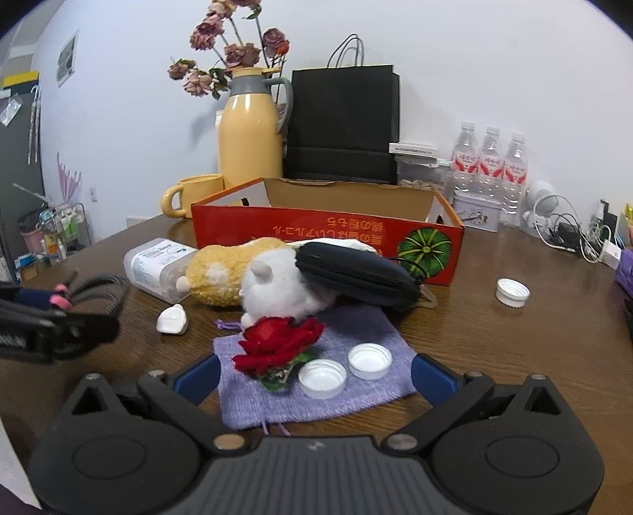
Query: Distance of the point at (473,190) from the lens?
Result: Depth: 56.9 centimeters.
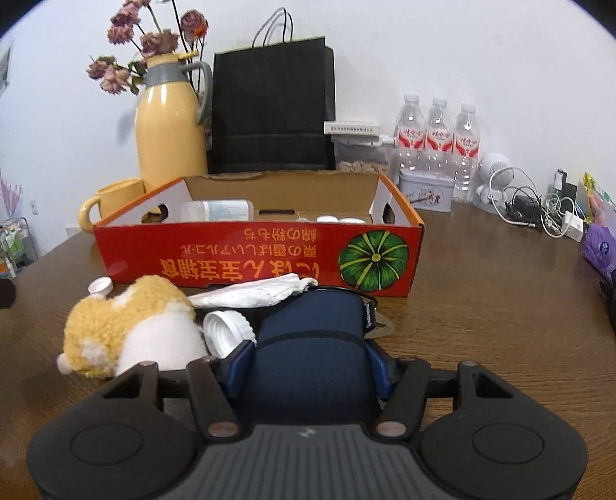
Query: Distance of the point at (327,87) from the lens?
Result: Depth: 44.6 centimeters.
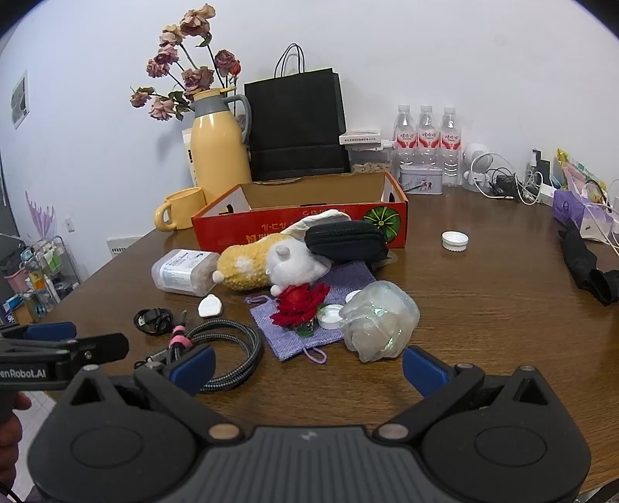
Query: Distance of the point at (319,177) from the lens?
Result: Depth: 57.6 centimeters.
